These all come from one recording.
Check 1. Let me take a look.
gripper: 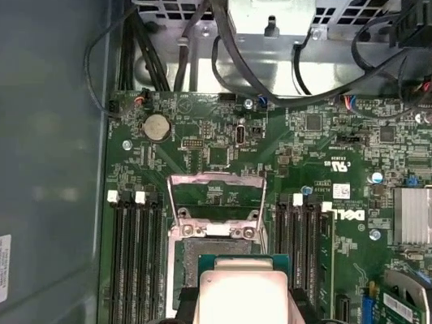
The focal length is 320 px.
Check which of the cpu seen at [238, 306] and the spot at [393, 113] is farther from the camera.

the spot at [393, 113]

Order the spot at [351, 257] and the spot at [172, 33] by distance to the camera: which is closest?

the spot at [351, 257]

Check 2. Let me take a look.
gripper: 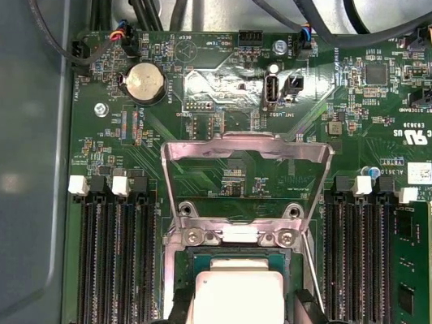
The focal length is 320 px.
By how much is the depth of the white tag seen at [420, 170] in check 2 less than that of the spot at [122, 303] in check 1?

79mm

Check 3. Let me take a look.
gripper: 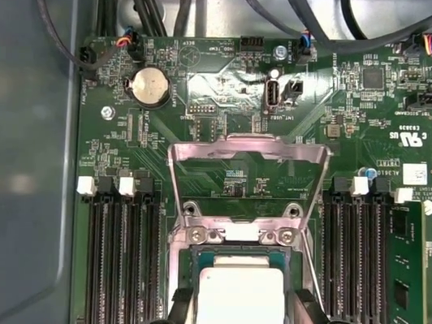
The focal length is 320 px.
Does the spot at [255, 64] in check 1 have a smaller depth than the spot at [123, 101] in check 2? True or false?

false

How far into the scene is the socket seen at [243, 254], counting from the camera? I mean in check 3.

about 164mm

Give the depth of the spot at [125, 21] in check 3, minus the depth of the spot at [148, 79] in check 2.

32mm

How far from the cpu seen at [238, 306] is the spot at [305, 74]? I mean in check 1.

about 197mm

